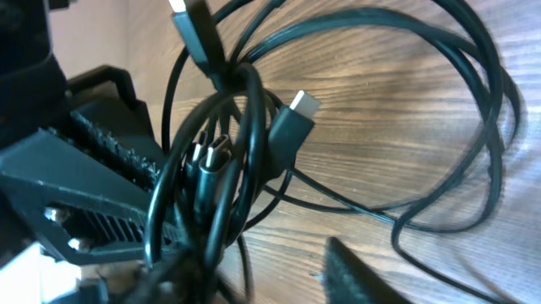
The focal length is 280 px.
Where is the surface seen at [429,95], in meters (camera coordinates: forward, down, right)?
(0.209, -0.043, 0.124)

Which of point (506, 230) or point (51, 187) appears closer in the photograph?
point (51, 187)

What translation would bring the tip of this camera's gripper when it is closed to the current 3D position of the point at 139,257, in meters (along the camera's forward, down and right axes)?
(0.019, 0.010, -0.053)

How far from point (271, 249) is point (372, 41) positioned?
10.37 inches

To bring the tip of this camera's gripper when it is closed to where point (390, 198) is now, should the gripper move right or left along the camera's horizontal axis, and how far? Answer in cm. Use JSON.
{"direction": "right", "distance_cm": 10.4}

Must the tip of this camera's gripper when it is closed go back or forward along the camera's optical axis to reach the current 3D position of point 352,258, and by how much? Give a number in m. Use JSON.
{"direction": "back", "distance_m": 0.018}

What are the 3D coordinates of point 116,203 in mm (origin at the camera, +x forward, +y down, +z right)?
(93, 18, -52)

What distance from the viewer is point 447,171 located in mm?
200

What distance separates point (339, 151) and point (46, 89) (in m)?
0.229

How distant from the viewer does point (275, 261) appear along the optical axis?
1.133 feet

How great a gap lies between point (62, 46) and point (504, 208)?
39.32 inches

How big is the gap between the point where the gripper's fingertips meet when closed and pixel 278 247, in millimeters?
261

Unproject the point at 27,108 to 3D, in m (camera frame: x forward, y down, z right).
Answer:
(0.103, -0.016, -0.091)

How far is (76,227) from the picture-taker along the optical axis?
0.368ft

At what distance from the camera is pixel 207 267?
8.5 cm

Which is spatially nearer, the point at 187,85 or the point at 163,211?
the point at 163,211

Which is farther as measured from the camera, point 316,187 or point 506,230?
point 316,187

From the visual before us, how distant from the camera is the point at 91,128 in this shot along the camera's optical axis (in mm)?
106

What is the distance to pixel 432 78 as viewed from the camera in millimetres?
207

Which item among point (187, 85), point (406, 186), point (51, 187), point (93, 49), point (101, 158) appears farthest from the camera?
point (93, 49)

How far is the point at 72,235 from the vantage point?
0.112m

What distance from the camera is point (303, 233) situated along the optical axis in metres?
0.310

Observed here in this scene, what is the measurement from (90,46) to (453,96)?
3.096 ft

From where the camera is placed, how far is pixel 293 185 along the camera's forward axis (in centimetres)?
31.9

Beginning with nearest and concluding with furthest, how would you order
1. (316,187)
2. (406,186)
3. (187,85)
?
(406,186) → (316,187) → (187,85)

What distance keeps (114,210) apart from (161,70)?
0.605m

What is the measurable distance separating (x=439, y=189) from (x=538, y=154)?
0.190 ft
